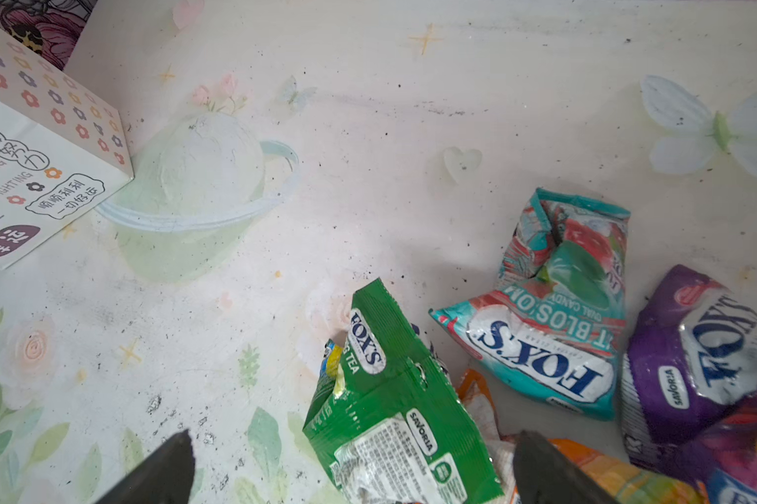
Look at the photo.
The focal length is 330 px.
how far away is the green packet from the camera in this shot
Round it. 18cm
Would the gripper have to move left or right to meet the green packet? Right
